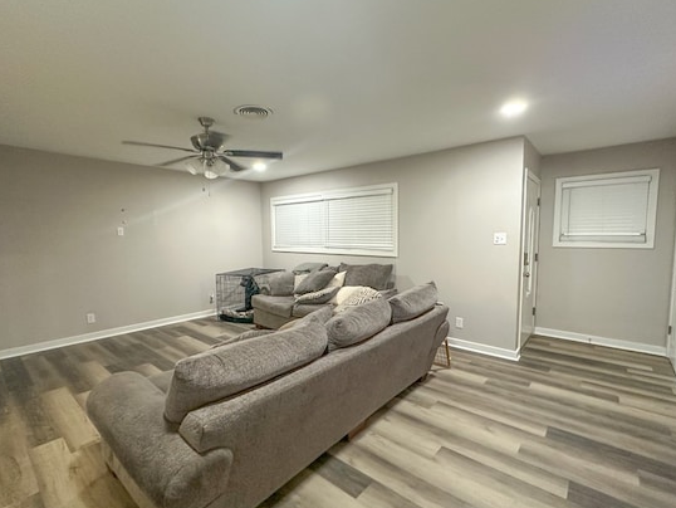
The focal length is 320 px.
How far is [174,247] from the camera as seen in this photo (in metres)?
5.08

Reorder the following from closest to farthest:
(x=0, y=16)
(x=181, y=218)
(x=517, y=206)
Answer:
(x=0, y=16), (x=517, y=206), (x=181, y=218)

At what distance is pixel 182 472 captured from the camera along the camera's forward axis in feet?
3.71

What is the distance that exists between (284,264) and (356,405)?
4.23 m

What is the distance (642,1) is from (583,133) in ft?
7.29

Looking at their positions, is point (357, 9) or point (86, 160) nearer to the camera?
point (357, 9)

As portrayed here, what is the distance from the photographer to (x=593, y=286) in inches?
159

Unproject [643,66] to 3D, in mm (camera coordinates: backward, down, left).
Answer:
(-2041, -1152, -1882)

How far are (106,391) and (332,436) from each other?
1.33 meters

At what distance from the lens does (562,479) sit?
6.06 ft

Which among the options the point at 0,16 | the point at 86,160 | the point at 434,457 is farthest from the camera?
the point at 86,160

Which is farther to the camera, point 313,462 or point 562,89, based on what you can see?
point 562,89

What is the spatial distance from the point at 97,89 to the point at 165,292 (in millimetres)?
3429

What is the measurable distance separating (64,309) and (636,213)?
7171 mm

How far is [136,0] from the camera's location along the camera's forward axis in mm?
1427

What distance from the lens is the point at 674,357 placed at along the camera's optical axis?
3.33 m

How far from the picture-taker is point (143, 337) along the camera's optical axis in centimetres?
434

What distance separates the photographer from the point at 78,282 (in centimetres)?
412

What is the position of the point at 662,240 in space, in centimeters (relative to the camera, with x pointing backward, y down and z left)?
(-367, -14, -366)

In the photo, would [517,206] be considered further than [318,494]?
Yes

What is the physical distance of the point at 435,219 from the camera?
412cm

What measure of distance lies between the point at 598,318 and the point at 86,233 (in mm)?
6766

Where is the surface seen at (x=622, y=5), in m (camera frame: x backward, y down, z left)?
(-1.51, -1.13, -1.29)
